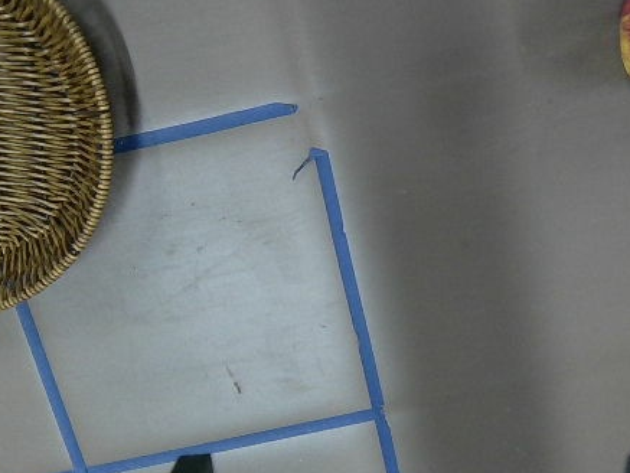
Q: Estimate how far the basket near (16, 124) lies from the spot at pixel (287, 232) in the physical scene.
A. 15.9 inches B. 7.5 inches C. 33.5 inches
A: B
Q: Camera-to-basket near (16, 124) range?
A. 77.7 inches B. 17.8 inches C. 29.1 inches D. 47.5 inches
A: B
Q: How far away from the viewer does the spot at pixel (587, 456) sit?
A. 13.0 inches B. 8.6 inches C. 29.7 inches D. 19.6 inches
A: D
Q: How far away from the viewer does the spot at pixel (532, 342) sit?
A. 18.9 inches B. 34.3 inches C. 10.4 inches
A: A
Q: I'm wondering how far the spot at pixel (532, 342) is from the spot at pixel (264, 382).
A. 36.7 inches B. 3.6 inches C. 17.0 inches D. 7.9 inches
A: D
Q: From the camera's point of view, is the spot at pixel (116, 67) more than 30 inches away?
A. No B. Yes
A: A
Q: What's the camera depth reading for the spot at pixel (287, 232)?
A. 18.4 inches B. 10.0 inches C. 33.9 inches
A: A
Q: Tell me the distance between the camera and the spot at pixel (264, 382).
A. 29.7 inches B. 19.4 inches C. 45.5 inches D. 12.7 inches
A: B
